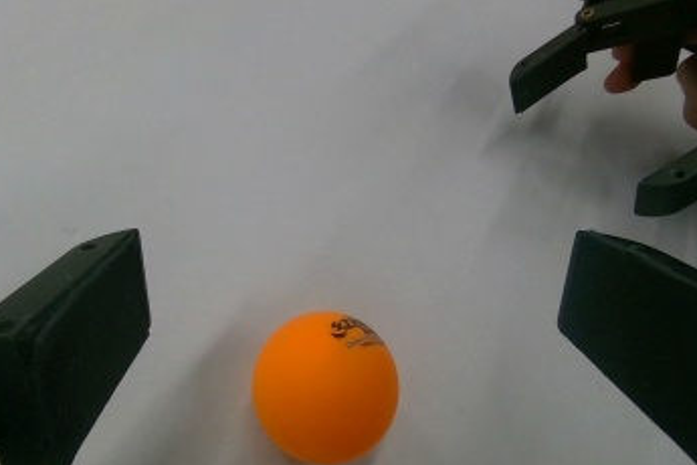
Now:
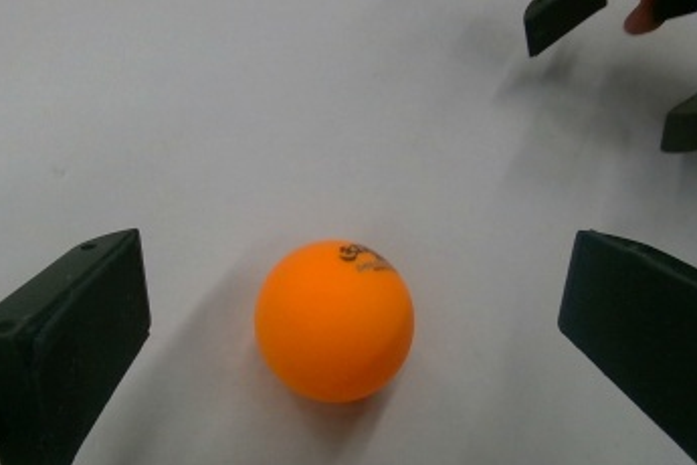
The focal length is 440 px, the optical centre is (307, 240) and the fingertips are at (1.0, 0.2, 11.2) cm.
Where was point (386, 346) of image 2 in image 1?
[373, 414]
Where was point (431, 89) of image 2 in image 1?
[422, 143]
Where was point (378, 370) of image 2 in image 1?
[365, 436]
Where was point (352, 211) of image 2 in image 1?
[345, 269]
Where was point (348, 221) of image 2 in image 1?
[340, 280]
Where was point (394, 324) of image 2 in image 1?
[381, 394]
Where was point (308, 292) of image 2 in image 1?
[301, 365]
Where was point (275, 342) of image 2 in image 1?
[270, 404]
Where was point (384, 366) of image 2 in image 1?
[371, 432]
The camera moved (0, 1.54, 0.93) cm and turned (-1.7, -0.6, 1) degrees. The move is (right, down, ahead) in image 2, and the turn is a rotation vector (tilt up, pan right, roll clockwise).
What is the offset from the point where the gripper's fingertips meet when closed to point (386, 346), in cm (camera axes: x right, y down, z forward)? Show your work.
In image 1: (373, 414)
Lens distortion: small
With the camera's turn undone = (373, 414) rotated by (1.7, 0.6, -1) degrees = (380, 398)
Disparity in y = 398 - 346 = 52 px
Pixels from centre = 398 - 240 = 158 px
Depth = (focal length * move down - pixels from centre * move ahead) / disparity = (440 * 1.54 - 158 * 0.93) / 52 = (677.6 - 146.94) / 52 = 530.66 / 52 = 10.2 cm
Right of the camera = (x - centre x) * depth / focal length = (386 - 307) * 10.2 / 440 = 1.8 cm
Down from the camera = (y - centre y) * depth / focal length = (346 - 240) * 10.2 / 440 = 2.5 cm
From the fingertips = (right, down, depth) - fingertips = (1.8, 2.5, 10.2) - (1.0, 0.2, 11.2) = (0.8, 2.3, -1.0) cm
Between the fingers? no
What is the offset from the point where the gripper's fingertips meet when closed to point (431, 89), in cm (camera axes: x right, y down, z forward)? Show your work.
In image 1: (422, 143)
Lens distortion: small
With the camera's turn undone = (422, 143) rotated by (1.7, 0.6, -1) degrees = (426, 127)
Disparity in y = 127 - 89 = 38 px
Pixels from centre = 127 - 240 = -113 px
Depth = (focal length * move down - pixels from centre * move ahead) / disparity = (440 * 1.54 - (-113) * 0.93) / 38 = (677.6 - (-105.09)) / 38 = 782.69 / 38 = 20.6 cm
Right of the camera = (x - centre x) * depth / focal length = (431 - 307) * 20.6 / 440 = 5.8 cm
Down from the camera = (y - centre y) * depth / focal length = (89 - 240) * 20.6 / 440 = -7.1 cm
From the fingertips = (right, down, depth) - fingertips = (5.8, -7.1, 20.6) - (1.0, 0.2, 11.2) = (4.8, -7.3, 9.4) cm
Between the fingers? no
